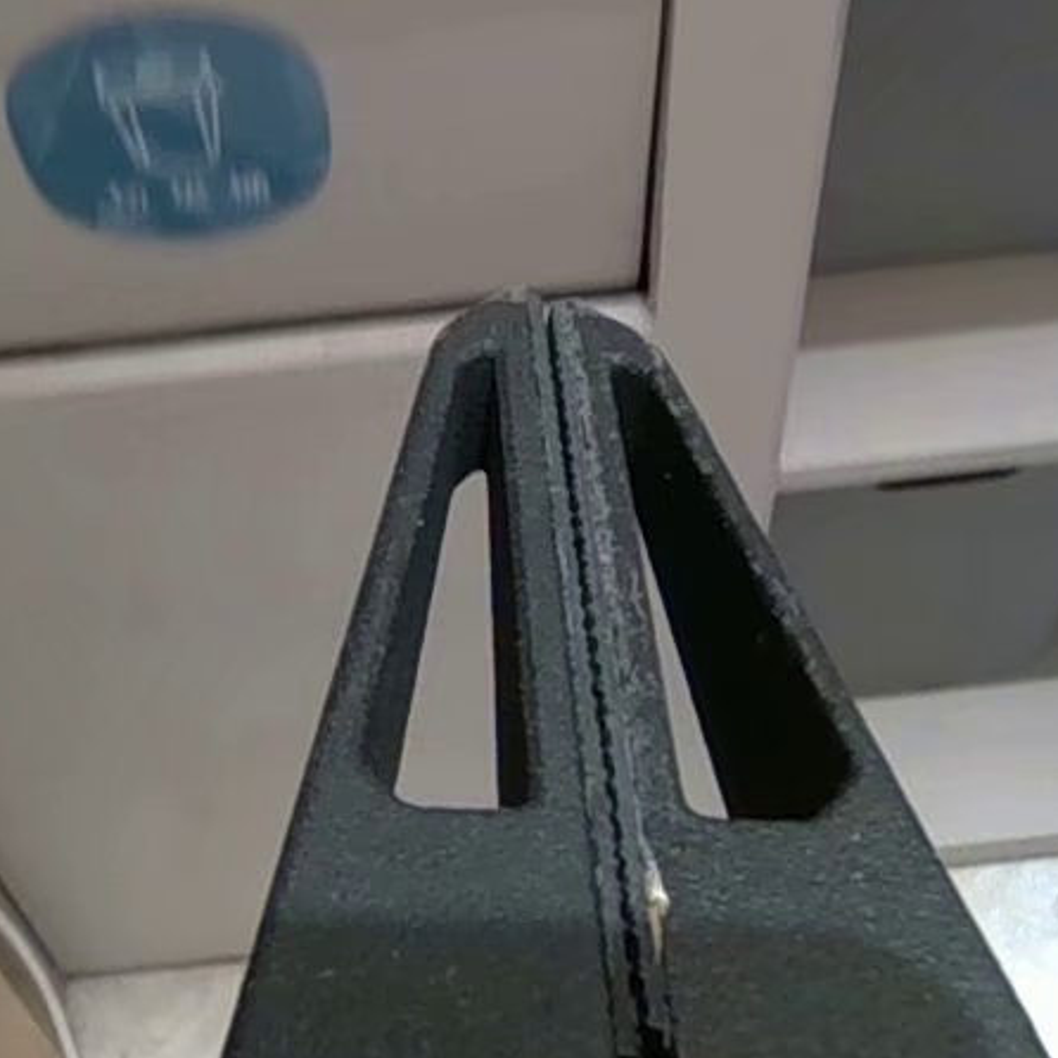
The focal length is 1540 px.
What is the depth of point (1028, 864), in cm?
97.4
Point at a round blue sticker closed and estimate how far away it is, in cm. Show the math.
Location: (169, 126)
Edges: (9, 136), (329, 114)
Apparent size = sqrt((329 - 9)^2 + (136 - 114)^2) = 321 px
Physical size: about 9.8 cm
Depth = focal length * physical size / apparent size = 1540 * 9.8 / 321 = 47.0 cm
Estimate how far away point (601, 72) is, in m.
0.474
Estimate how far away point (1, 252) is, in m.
0.505
